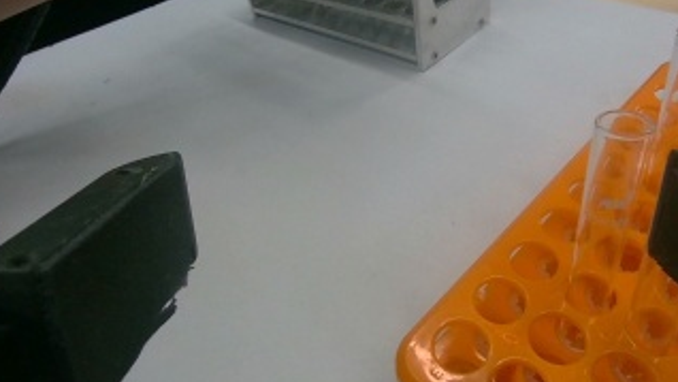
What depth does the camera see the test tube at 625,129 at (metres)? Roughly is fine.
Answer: Approximately 0.13 m.
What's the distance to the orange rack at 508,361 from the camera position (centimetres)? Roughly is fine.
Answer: Approximately 15 cm.
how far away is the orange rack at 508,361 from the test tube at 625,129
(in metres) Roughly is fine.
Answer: Approximately 0.08 m.
